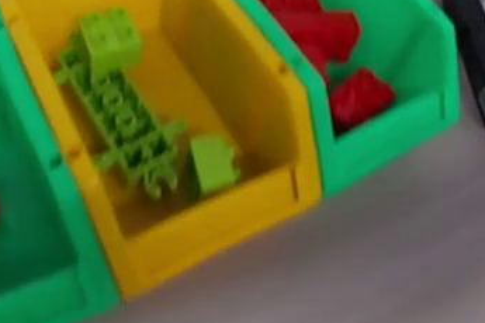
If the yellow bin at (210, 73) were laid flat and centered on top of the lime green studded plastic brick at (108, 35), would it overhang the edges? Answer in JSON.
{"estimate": "yes"}
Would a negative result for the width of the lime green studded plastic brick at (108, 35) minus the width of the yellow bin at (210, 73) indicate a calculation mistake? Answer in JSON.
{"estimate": "no"}
